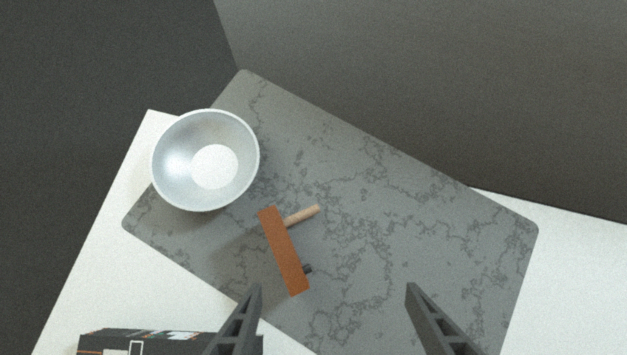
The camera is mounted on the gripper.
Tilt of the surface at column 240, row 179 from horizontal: 35 degrees
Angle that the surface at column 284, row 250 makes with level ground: 0 degrees
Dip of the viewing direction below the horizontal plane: 74 degrees
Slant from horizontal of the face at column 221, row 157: 0 degrees
